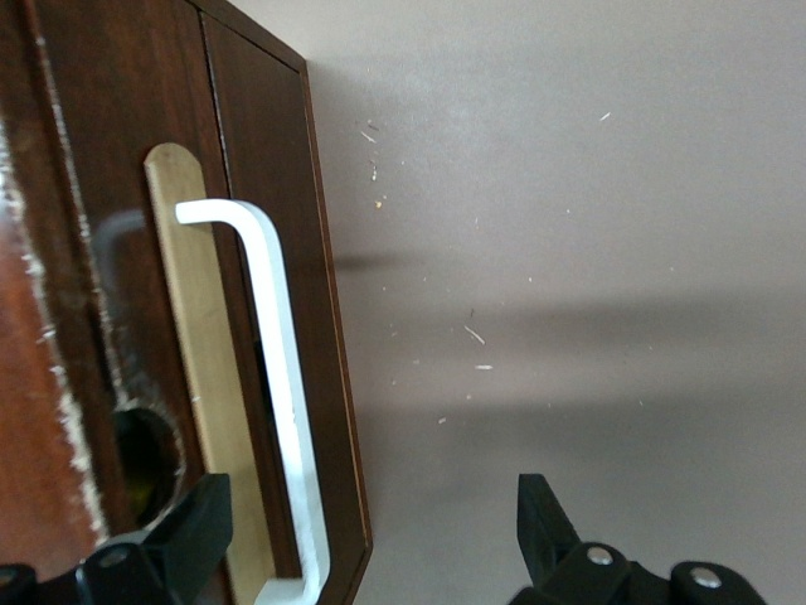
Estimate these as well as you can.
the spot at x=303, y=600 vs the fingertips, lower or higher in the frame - lower
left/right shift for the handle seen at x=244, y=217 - left: 1.8 inches
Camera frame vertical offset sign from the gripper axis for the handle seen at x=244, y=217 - up
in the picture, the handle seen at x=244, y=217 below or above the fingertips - above
